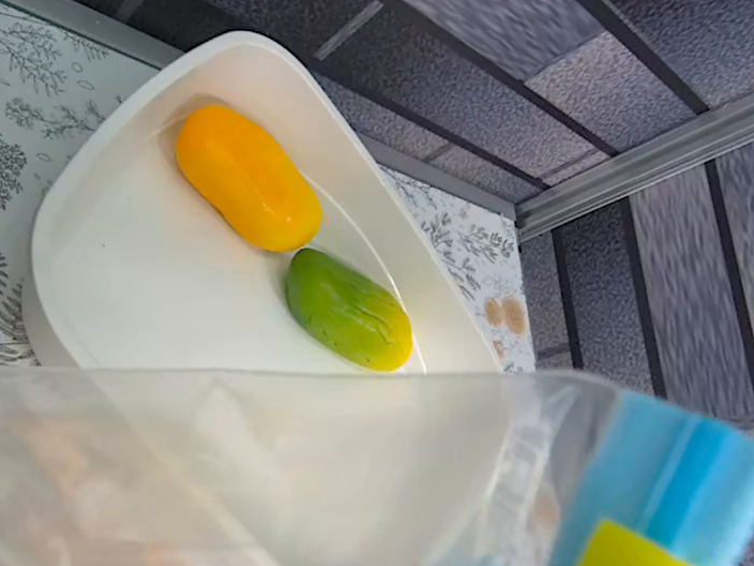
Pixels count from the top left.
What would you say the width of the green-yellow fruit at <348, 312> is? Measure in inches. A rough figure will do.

About 2 in, judging by the image.

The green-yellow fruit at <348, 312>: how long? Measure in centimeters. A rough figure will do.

It's about 12 cm long.

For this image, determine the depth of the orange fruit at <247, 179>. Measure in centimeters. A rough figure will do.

Its depth is about 48 cm.

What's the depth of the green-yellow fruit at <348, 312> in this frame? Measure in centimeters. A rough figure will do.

Roughly 53 cm.

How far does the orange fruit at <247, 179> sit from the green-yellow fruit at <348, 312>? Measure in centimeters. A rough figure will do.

It's about 11 cm.

